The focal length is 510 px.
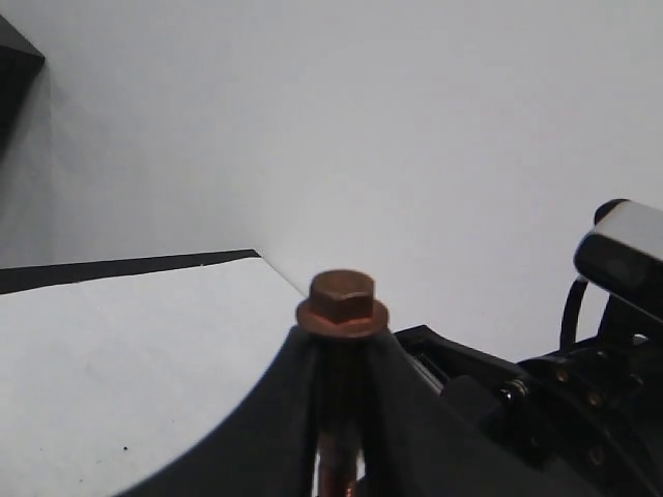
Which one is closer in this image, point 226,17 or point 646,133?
point 646,133

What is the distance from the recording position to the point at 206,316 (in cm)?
70.8

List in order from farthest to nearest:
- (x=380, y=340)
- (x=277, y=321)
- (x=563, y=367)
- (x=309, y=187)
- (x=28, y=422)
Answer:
(x=309, y=187), (x=277, y=321), (x=28, y=422), (x=563, y=367), (x=380, y=340)

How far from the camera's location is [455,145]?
74.9 cm

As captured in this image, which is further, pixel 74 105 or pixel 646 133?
pixel 74 105

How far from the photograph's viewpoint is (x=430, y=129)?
30.15 inches

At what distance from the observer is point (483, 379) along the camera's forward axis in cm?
19.7

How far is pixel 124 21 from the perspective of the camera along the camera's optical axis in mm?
1078

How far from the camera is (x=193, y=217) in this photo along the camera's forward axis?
3.387 ft

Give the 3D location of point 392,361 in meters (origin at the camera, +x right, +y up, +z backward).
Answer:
(0.011, -0.026, -0.096)

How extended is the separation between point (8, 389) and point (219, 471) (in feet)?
1.61

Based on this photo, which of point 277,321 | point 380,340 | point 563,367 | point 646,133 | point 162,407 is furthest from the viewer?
point 277,321

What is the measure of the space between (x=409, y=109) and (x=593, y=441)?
0.67 meters

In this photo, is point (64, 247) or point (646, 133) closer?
point (646, 133)

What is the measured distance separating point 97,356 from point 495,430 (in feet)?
1.58

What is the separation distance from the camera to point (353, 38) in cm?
81.4

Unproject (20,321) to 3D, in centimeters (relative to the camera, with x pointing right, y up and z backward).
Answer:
(-31.8, -9.7, -52.6)

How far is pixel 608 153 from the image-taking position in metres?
0.65

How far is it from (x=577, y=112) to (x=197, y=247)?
2.370 feet

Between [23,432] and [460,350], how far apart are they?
15.79 inches

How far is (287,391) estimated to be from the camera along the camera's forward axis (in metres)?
0.09

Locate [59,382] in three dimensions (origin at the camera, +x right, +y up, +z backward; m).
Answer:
(-0.260, -0.149, -0.492)

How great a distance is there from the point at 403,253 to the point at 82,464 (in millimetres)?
520
